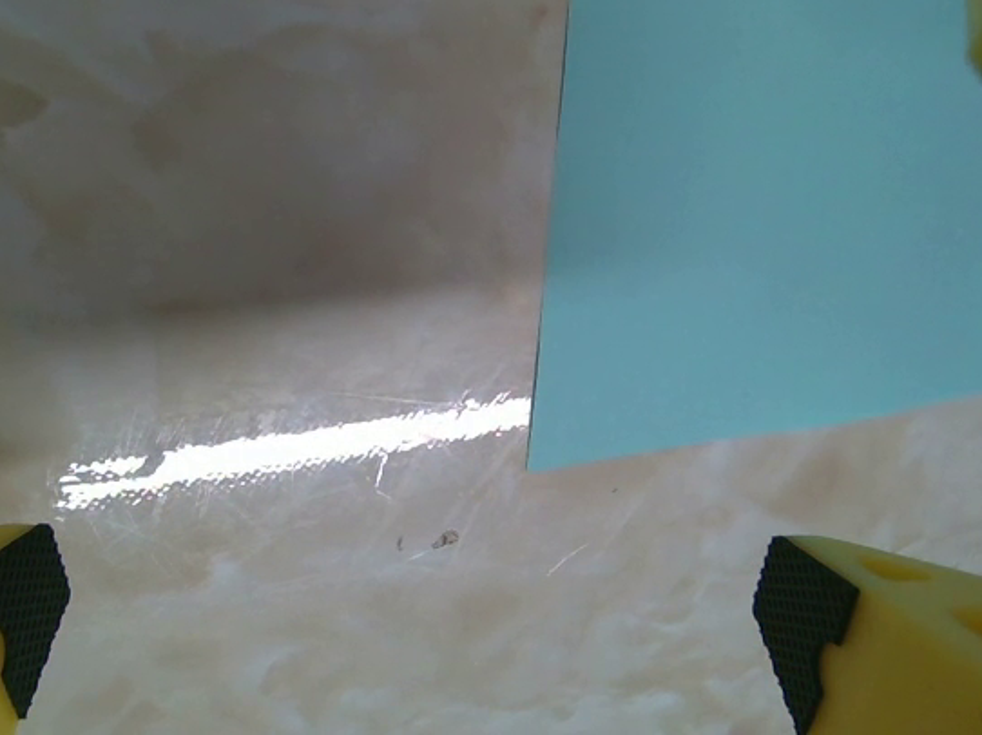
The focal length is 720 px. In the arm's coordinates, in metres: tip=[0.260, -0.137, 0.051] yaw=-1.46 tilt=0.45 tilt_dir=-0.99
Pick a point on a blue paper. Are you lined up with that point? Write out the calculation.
Blue paper: pixel (772, 229)
Spot straight below the gripper: (322, 443)
Error right in the picture ≈ 0.102 m
Error up in the picture ≈ 0.034 m
Picture right, in the arm's axes = (cos(yaw), sin(yaw)) = (cos(-1.46), sin(-1.46)) = (0.111, -0.994)
Picture up, in the arm's axes = (-sin(yaw), cos(yaw)) = (0.994, 0.111)
Move = error right * picture right + error up * picture up = 0.102 * (0.111, -0.994) + 0.034 * (0.994, 0.111) = (0.045, -0.098) m
New position = tip + move = (0.260, -0.137) + (0.045, -0.098) = (0.305, -0.235) m
Distance to move = sqrt(0.045^2 + (-0.098)^2) = 0.108 m
Lined up (within 0.02 m)? 0.108 >= 0.02, so no
